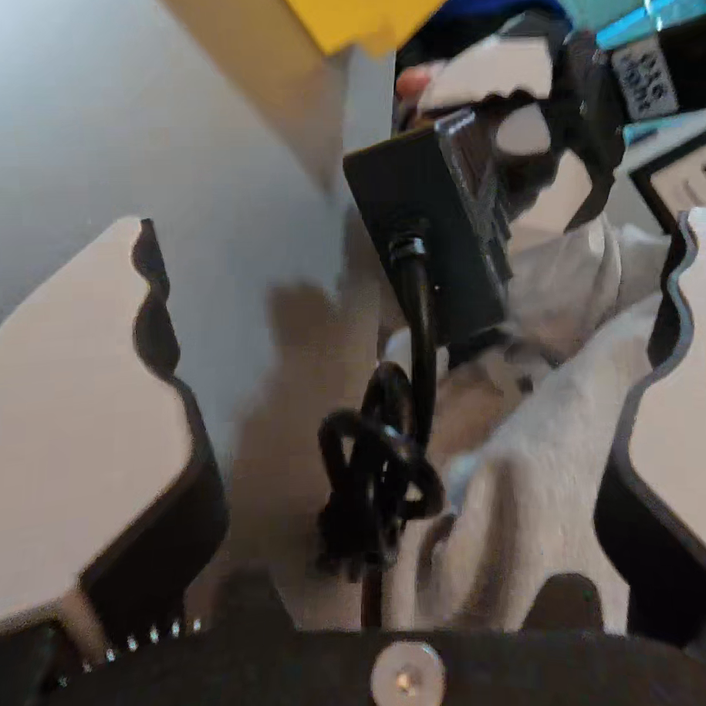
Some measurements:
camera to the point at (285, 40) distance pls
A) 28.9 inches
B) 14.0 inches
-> B) 14.0 inches
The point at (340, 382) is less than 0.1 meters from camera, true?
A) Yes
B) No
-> B) No
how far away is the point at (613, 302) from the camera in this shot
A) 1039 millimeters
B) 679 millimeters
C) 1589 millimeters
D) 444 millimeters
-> D) 444 millimeters
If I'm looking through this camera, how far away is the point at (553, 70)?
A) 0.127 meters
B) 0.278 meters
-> B) 0.278 meters
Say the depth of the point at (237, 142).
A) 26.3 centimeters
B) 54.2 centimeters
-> A) 26.3 centimeters
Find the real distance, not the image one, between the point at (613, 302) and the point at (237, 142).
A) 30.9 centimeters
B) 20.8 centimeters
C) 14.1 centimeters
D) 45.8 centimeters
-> A) 30.9 centimeters
